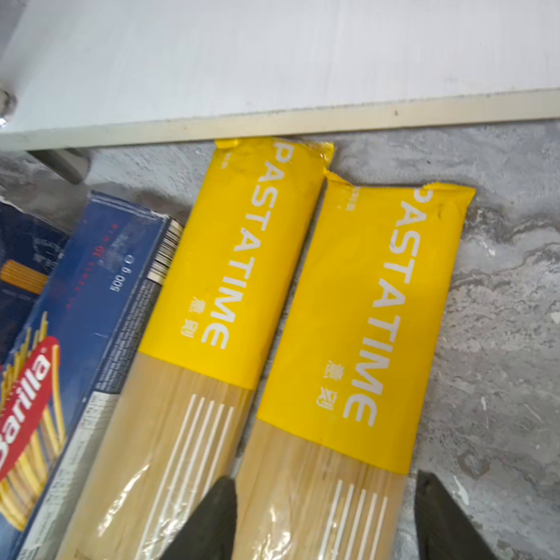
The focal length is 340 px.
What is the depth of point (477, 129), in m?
0.227
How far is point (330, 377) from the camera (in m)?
0.177
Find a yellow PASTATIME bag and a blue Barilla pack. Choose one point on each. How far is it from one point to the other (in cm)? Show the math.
Yellow PASTATIME bag: at (219, 307), depth: about 20.2 cm
Blue Barilla pack: at (44, 416), depth: about 19.5 cm
Offset across the image: about 11.3 cm
Depth offset = 20.2 - 19.5 = 0.7 cm
Distance = sqrt(offset across the image^2 + depth offset^2) = sqrt(11.3^2 + 0.7^2) = 11.3 cm
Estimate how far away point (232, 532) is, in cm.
7.4
